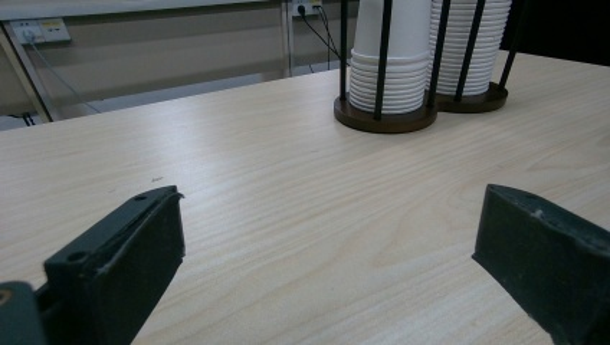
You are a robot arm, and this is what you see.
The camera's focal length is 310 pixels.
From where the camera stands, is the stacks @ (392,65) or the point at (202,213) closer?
Closer: the point at (202,213)
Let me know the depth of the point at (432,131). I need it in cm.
The camera is 29.6 cm from the point at (432,131).
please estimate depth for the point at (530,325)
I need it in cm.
Estimated at 13.3 cm.
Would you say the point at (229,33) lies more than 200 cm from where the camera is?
No
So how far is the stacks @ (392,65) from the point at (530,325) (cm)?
Best guess: 22.0 cm.
